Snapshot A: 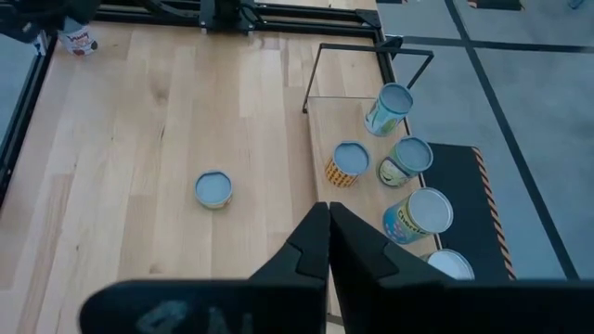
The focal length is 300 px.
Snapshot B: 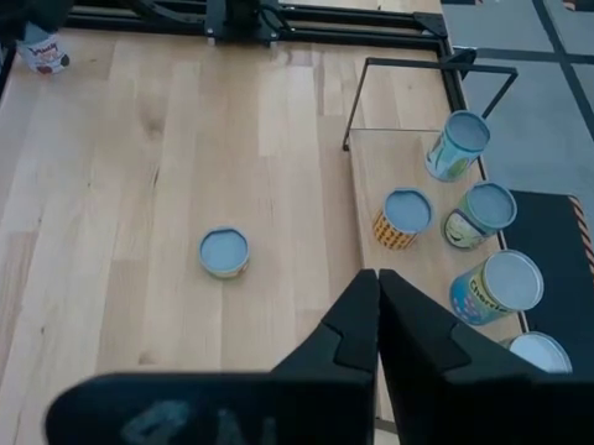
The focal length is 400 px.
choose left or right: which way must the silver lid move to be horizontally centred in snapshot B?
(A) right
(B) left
(B)
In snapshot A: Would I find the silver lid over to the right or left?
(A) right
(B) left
(A)
